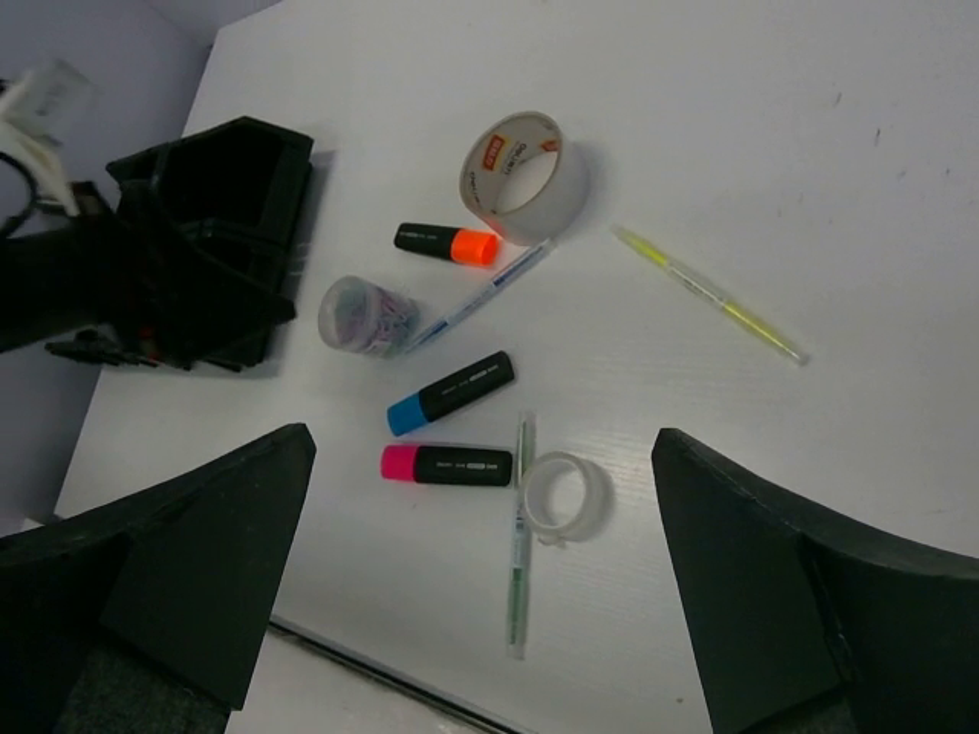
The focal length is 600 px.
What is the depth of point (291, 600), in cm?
47.7
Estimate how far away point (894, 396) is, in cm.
30.0
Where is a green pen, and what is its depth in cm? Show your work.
Location: (517, 595)
Edges: (515, 658), (527, 412)
Size in the image = √((527 − 515)² + (658 − 412)²) = 246 px
Physical size ≈ 15.4 cm
Distance from the camera = focal length × physical size ÷ size in the image = 600 × 15.4 ÷ 246 = 37.6 cm
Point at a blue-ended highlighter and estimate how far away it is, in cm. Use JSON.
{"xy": [491, 373], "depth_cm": 42.1}
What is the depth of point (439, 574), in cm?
41.2
